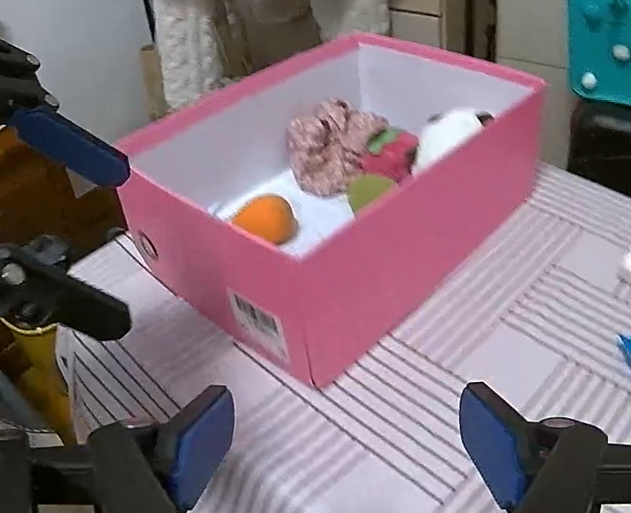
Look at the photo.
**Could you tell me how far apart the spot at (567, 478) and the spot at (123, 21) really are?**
Roughly 169.9 centimeters.

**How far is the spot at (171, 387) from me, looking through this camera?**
Approximately 37.6 centimeters.

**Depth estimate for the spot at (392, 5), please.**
133.9 centimeters from the camera.

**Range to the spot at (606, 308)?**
39.0 centimeters, roughly.

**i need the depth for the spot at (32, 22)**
132.2 centimeters.

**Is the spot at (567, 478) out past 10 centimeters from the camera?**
No.

